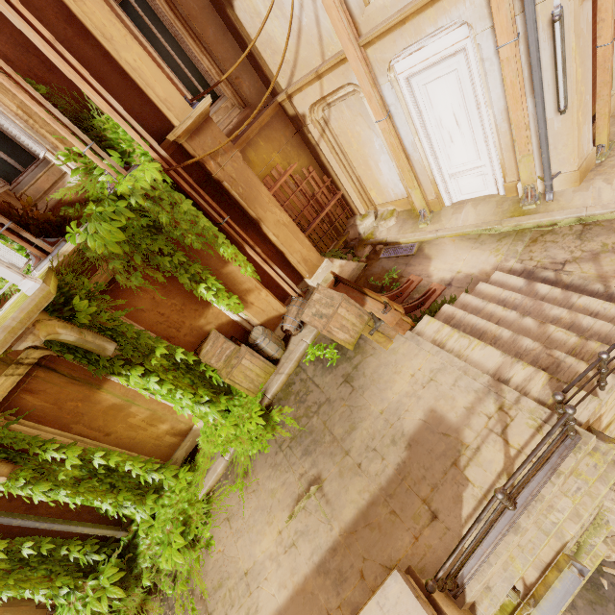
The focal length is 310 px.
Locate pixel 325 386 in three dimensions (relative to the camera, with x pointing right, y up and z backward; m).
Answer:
(0.36, -1.59, -6.18)

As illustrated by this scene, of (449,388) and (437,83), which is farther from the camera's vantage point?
(437,83)

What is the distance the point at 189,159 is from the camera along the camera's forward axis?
19.0 feet

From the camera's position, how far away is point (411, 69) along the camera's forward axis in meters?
6.29

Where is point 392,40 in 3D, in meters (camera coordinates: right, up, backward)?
(1.65, 5.16, -5.95)

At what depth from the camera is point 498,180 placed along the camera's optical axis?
24.6 feet

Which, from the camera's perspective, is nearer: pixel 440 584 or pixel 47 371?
pixel 440 584

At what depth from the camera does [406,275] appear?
8234 mm

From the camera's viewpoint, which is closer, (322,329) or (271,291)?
(322,329)

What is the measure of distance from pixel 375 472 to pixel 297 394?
2.28 metres

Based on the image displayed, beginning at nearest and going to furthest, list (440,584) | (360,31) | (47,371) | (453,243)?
1. (440,584)
2. (47,371)
3. (360,31)
4. (453,243)

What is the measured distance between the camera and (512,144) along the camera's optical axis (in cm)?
663

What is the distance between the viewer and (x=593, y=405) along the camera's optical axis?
3.75 m

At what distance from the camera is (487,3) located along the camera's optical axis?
16.5 ft

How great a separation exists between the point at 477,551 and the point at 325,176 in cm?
887

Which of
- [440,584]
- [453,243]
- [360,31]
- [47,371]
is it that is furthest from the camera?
[453,243]

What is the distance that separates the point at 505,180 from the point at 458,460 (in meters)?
6.57

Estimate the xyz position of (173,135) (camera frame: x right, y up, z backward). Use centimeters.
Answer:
(-223, 285, -512)

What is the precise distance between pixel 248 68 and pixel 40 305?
23.6ft

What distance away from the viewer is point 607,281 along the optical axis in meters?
5.47

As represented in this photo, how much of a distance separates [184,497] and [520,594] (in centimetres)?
577

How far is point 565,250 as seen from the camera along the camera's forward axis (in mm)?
6219

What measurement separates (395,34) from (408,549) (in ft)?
27.9
